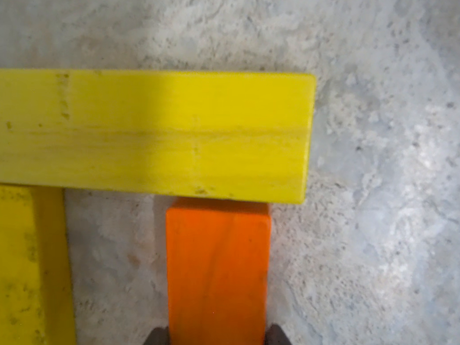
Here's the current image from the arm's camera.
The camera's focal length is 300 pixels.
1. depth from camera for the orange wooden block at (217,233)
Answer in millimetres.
The range from the camera to the orange wooden block at (217,233) is 78 millimeters.
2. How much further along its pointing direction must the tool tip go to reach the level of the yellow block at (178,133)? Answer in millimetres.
In the gripper's forward direction, the gap from the tips to the yellow block at (178,133) measures 8 millimeters.
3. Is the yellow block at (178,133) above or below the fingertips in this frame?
The yellow block at (178,133) appears above the fingertips in the frame.
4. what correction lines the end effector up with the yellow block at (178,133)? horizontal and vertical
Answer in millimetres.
Before approaching the yellow block at (178,133), the arm must first move 10 millimeters left and 61 millimeters up.
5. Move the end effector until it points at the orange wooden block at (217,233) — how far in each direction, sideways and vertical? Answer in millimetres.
The lateral and vertical move bringing the gripper in line with the orange wooden block at (217,233) is 0 millimeters left and 38 millimeters up.
